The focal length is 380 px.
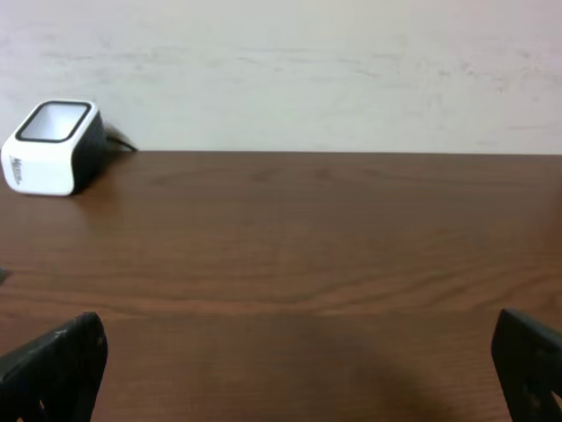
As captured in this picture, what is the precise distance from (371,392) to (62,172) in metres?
0.416

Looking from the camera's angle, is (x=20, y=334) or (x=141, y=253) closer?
(x=20, y=334)

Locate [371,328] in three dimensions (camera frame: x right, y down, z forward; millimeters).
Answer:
(74, 95, 306)

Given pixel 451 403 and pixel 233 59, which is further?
pixel 233 59

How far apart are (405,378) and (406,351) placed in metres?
0.024

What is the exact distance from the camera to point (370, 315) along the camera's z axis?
0.317 metres

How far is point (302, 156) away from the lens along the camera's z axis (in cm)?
59.2

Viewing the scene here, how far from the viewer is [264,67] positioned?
1.772 ft

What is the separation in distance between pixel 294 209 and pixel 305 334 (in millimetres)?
190

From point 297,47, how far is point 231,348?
413mm

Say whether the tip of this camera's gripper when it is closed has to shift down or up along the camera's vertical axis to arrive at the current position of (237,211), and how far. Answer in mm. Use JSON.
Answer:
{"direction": "up", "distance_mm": 34}

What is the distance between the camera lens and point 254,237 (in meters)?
0.411

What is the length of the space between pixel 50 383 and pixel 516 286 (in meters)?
0.385

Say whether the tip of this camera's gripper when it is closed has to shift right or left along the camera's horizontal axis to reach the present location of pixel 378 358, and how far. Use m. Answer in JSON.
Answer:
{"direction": "right", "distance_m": 0.070}

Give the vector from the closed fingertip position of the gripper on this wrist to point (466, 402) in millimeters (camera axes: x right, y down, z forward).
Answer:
(123, 95, 157)

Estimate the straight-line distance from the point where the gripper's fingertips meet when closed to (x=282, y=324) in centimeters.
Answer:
22.2

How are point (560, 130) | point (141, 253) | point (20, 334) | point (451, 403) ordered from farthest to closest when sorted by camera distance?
point (560, 130) > point (141, 253) > point (20, 334) > point (451, 403)

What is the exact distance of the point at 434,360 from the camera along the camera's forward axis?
280 millimetres

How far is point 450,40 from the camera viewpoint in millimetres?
527

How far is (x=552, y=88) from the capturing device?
56.4 centimetres

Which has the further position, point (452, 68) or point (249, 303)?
point (452, 68)

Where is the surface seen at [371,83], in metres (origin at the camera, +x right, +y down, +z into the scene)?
(0.134, -0.187, 0.554)

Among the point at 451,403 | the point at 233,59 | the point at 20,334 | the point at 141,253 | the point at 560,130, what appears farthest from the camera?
the point at 560,130

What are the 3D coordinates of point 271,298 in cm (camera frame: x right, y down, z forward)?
(-0.8, 7.6, 33.4)

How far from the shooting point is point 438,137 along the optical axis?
0.600 m

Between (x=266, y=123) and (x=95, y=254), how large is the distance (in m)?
0.313

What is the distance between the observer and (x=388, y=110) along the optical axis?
0.576m
